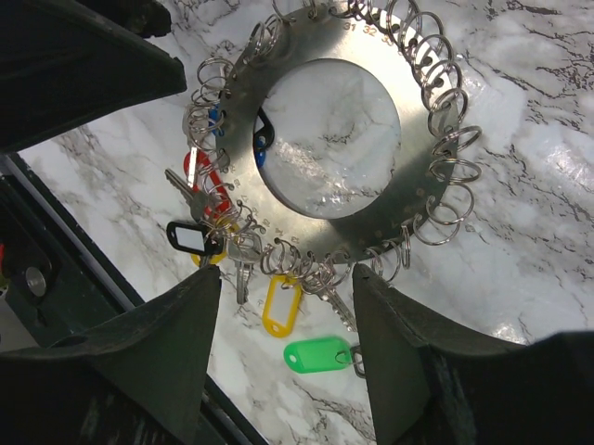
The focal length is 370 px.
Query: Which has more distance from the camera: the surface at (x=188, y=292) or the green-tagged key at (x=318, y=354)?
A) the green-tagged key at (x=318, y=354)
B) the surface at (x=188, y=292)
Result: A
